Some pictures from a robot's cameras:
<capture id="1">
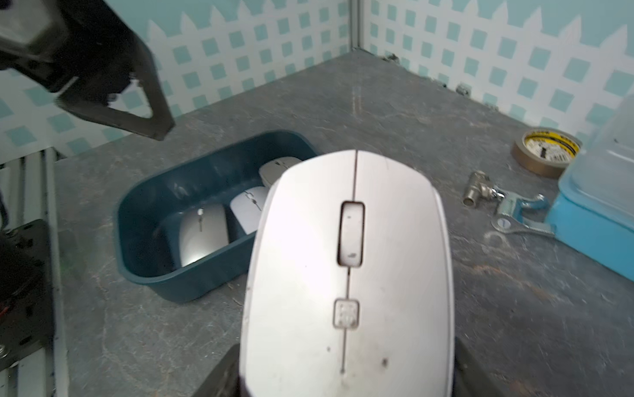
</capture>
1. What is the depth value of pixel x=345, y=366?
roughly 7.5 centimetres
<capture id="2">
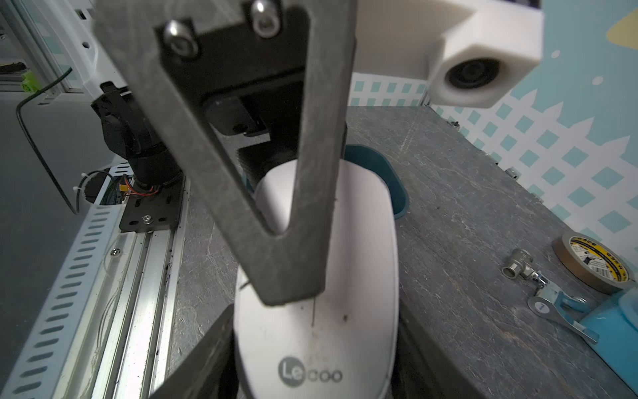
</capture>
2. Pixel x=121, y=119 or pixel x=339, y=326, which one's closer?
pixel x=339, y=326
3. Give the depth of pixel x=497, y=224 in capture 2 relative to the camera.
roughly 43.5 centimetres
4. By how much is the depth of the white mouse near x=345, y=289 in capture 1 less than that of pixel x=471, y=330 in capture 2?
21.0 centimetres
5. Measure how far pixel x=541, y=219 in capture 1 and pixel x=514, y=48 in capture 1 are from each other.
roughly 33.5 centimetres
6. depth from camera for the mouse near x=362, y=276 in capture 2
roughly 8.1 centimetres
